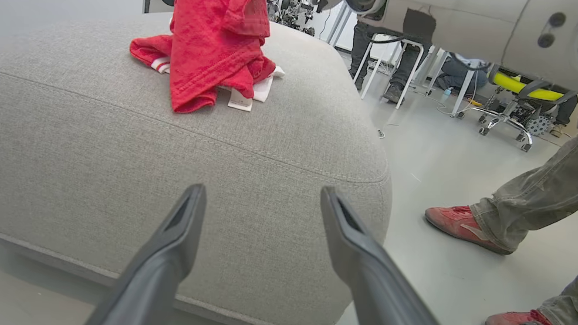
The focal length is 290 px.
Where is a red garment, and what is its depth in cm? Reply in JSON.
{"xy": [219, 23], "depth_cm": 28.3}
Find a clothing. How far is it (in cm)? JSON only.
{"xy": [544, 195], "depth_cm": 71.2}
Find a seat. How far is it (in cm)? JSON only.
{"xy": [75, 156], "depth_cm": 28.5}
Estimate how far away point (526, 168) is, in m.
1.72
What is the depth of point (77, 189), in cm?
29.7
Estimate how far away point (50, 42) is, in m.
0.33
